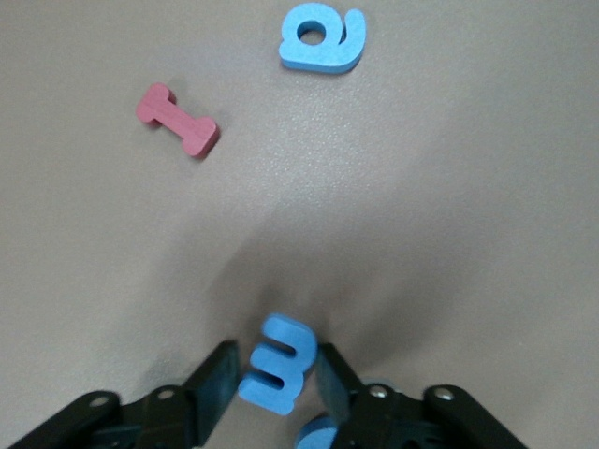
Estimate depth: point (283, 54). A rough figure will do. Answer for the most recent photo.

0.14 m

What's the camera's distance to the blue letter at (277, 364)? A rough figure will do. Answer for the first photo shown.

0.14 m

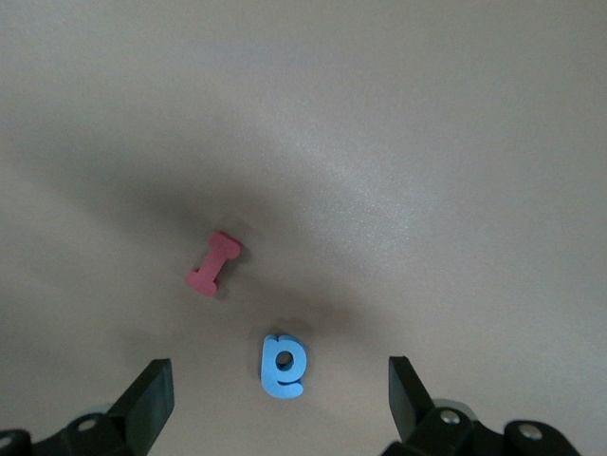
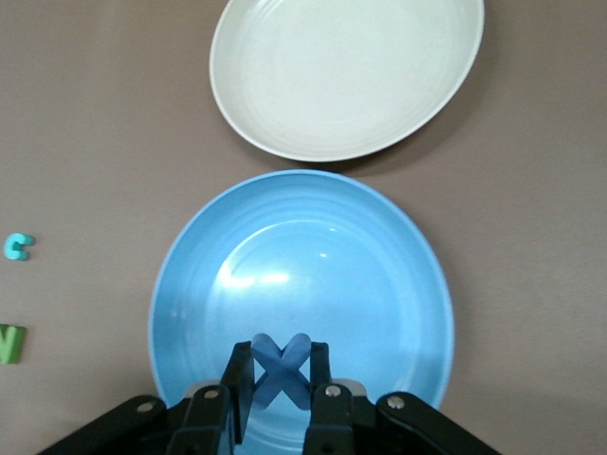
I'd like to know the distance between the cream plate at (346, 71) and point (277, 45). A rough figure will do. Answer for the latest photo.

0.07 m

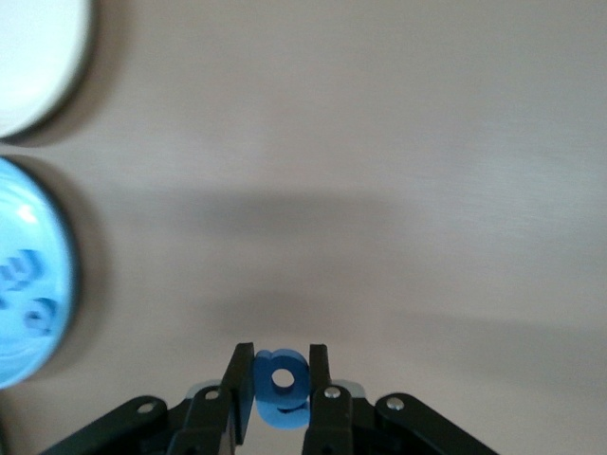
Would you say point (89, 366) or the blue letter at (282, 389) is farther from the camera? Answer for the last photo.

point (89, 366)

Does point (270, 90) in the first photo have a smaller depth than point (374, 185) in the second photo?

yes

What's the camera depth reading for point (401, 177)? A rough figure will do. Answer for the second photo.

0.19 m

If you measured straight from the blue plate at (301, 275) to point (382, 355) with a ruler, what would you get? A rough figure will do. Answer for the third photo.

0.07 m

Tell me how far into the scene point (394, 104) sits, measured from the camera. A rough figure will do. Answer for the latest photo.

0.24 m

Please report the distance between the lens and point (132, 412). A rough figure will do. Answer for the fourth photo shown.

0.11 m

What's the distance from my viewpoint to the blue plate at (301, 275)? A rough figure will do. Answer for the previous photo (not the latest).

0.25 m

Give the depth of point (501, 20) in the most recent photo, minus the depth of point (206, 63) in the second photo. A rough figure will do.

0.04 m

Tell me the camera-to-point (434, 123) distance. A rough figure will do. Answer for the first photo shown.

0.14 m

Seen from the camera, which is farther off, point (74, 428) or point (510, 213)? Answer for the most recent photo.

point (74, 428)

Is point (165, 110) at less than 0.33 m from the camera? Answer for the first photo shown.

yes

